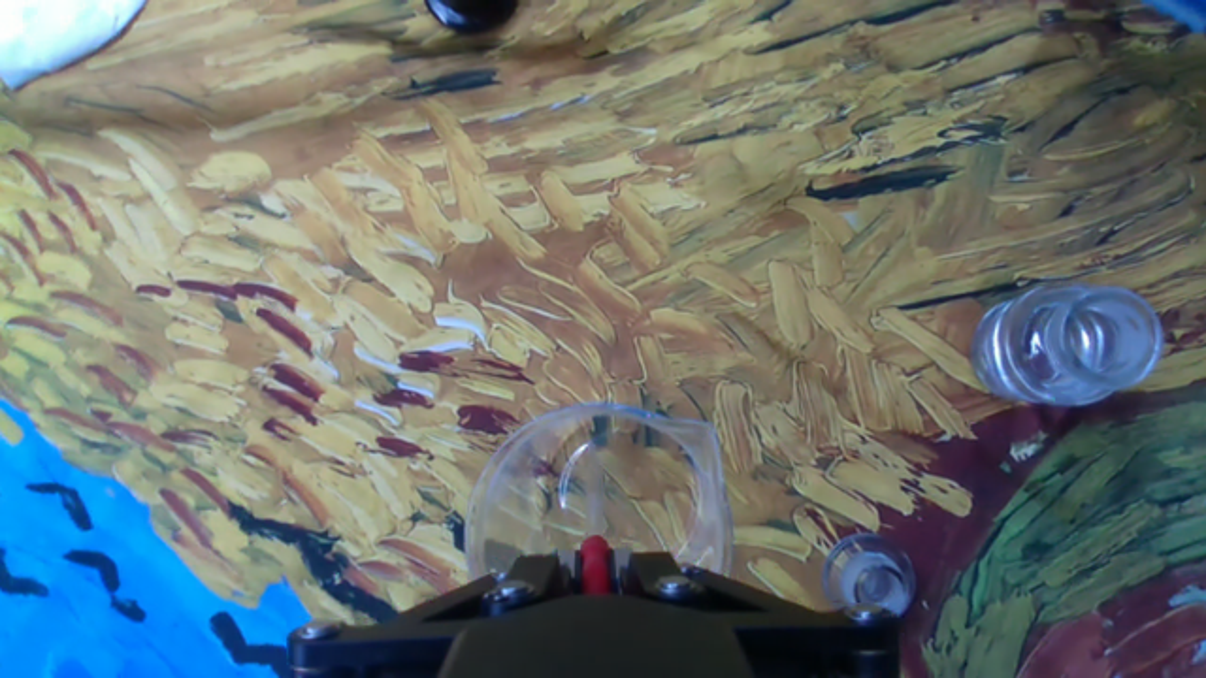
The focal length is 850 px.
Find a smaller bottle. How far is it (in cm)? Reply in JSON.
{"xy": [1069, 341], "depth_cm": 30.3}
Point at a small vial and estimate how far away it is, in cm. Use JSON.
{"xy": [869, 577], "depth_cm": 36.0}
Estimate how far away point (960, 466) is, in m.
0.364
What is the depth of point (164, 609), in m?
0.391
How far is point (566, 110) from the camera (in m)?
0.391
